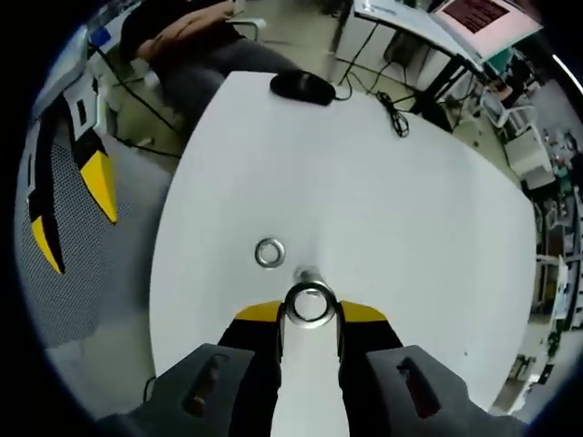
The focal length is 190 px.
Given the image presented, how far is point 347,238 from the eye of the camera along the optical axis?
0.801ft

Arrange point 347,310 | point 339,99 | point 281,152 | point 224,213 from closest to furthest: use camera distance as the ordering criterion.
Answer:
point 347,310 < point 224,213 < point 281,152 < point 339,99

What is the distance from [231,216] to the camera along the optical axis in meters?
0.23

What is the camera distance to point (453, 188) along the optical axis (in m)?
0.29

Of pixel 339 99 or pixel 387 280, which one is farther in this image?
pixel 339 99

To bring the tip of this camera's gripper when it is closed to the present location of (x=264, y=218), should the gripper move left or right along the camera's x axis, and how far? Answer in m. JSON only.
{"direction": "left", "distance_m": 0.062}

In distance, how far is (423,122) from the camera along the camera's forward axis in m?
0.32

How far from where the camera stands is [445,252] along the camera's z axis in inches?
10.34

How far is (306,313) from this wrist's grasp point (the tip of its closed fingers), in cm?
11.0

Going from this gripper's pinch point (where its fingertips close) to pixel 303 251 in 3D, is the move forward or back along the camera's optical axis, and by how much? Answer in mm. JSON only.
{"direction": "forward", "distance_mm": 106}

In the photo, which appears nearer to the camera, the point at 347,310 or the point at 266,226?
the point at 347,310

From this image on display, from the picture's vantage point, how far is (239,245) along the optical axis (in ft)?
0.74

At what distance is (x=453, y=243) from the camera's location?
26.9 cm

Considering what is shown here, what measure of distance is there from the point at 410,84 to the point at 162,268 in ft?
7.54

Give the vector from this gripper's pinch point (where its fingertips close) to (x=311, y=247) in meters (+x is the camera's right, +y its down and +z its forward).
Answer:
(-0.004, -0.019, 0.108)

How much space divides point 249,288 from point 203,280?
0.06 meters

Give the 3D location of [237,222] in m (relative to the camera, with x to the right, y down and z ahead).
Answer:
(-0.085, 0.006, 0.230)

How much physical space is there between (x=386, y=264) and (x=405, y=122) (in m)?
0.26

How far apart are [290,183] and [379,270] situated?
0.17 metres

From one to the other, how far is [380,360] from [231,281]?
0.20m

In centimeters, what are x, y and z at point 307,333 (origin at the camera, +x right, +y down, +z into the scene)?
(0.3, 14.6, 21.2)

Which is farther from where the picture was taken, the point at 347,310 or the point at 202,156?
the point at 202,156

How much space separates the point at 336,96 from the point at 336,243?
0.841 feet

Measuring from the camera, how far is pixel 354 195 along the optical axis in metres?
0.26

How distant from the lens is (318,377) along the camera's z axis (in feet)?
0.65

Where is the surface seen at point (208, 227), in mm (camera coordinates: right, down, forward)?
(-124, 12, 224)

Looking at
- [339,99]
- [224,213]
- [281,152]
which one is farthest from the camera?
[339,99]
